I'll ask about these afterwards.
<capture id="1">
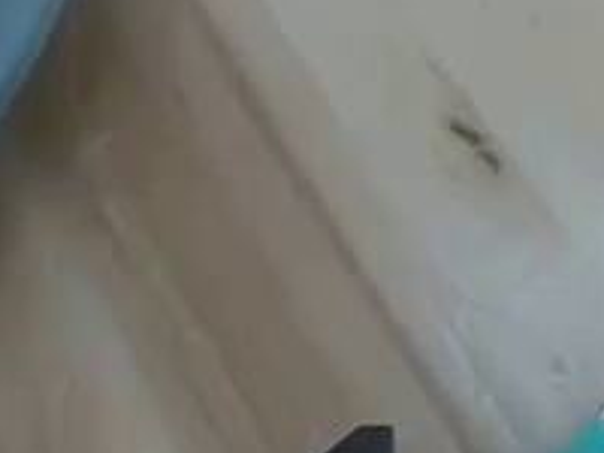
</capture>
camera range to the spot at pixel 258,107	0.15 meters
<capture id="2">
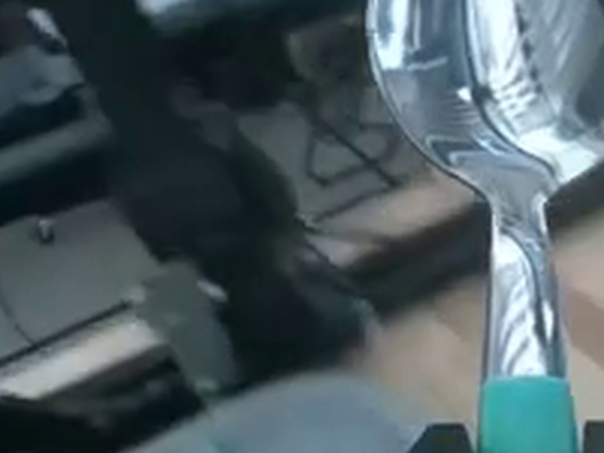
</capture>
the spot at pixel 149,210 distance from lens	0.58 meters
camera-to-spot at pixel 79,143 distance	1.12 meters
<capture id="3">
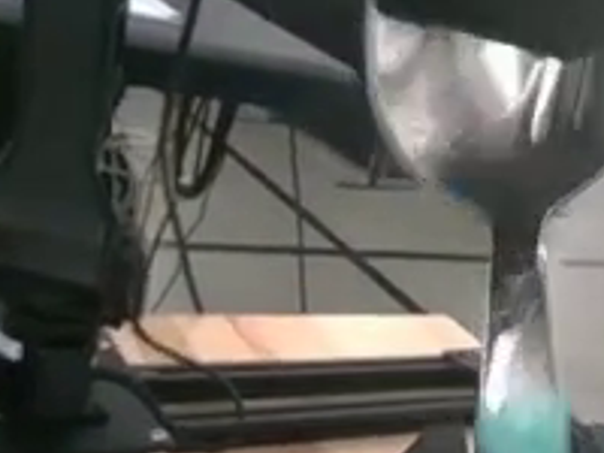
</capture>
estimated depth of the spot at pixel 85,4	0.45 meters
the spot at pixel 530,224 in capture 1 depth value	0.14 meters
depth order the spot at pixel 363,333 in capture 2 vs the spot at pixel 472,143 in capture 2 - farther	the spot at pixel 363,333 in capture 2
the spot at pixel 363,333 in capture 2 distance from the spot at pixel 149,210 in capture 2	0.15 meters
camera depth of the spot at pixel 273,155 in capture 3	4.53 meters
